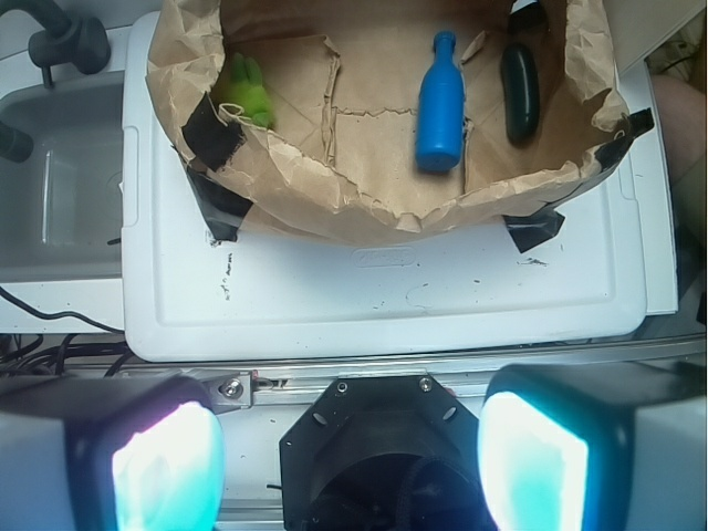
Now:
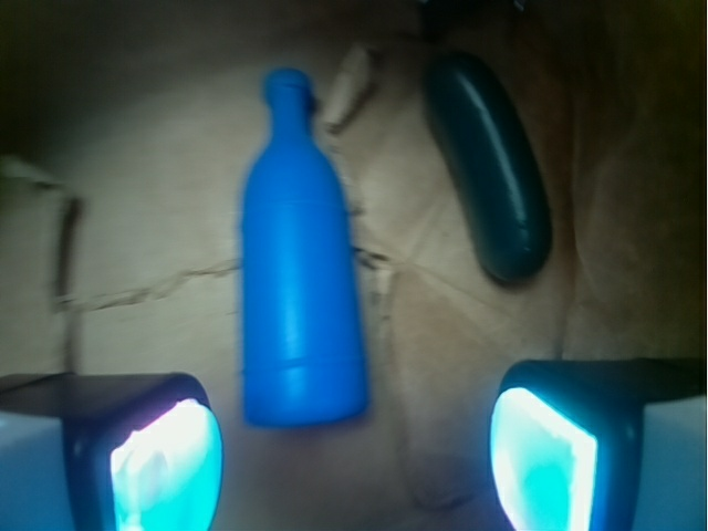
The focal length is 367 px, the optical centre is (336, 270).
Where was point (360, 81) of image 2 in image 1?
[478, 45]
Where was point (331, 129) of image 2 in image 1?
[462, 62]
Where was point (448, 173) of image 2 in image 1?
[503, 93]
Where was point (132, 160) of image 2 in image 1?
[367, 54]
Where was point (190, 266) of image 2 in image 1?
[387, 106]
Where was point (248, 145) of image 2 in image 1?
[421, 60]
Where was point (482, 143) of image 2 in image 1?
[520, 82]
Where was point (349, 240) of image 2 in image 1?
[462, 105]
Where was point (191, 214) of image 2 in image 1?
[391, 84]
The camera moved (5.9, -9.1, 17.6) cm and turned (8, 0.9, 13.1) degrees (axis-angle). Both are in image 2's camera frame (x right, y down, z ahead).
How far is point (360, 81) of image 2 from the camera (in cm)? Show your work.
Match in image 1: (478, 45)
Lens distortion: too large to triangulate
Depth by eye ~ 11.3 cm
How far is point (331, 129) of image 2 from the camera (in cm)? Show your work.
Match in image 1: (462, 62)
Lens distortion: too large to triangulate
Depth by eye ~ 11.7 cm
